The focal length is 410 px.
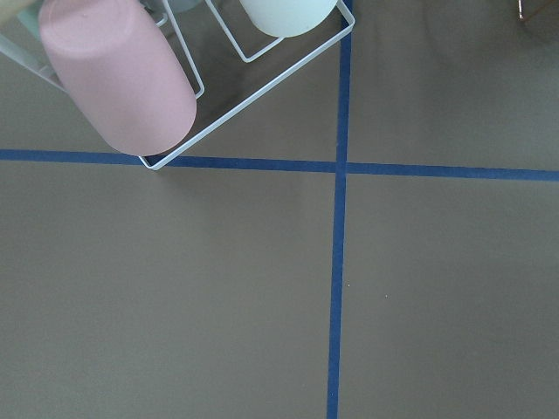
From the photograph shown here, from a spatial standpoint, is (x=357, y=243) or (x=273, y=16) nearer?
(x=273, y=16)

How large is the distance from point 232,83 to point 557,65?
0.978ft

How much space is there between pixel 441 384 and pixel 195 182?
11.34 inches

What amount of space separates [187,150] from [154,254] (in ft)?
0.32

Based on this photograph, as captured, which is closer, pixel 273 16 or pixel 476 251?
pixel 273 16

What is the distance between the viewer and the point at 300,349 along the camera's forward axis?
1.201 feet

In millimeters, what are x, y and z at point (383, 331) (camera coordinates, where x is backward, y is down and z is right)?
(-366, 108, 94)

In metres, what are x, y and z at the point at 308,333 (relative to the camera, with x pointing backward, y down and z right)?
(-0.366, 0.110, 0.026)

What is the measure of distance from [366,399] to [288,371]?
7.4 centimetres

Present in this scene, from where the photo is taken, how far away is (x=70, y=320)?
0.37 metres

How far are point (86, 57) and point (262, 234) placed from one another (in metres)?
0.20

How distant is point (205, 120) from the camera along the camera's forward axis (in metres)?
0.37

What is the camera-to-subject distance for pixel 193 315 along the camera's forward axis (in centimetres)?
36.7

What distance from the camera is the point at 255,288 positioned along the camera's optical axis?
1.204ft

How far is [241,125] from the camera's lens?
36.9 cm

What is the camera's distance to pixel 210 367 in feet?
1.20

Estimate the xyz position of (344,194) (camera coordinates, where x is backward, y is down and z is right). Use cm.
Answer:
(-36.8, -1.6, 5.9)

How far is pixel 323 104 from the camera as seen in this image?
37.0cm

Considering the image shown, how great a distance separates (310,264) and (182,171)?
0.471 ft

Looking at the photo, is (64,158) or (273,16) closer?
(273,16)

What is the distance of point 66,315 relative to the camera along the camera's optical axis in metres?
0.37
